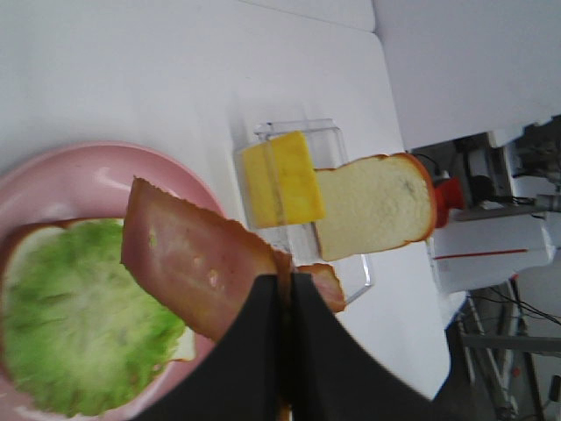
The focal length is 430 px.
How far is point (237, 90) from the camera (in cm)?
44.6
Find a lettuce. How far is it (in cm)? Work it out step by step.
Position in the image: (80, 324)
Opposite edges: (25, 235), (129, 401)
Apparent size = sqrt((129 - 25)^2 + (401 - 235)^2) = 196 px
Physical size: about 12.2 cm
Depth = focal length * physical size / apparent size = 430 * 12.2 / 196 = 26.8 cm
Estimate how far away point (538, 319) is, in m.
3.327
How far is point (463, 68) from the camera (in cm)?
68.3
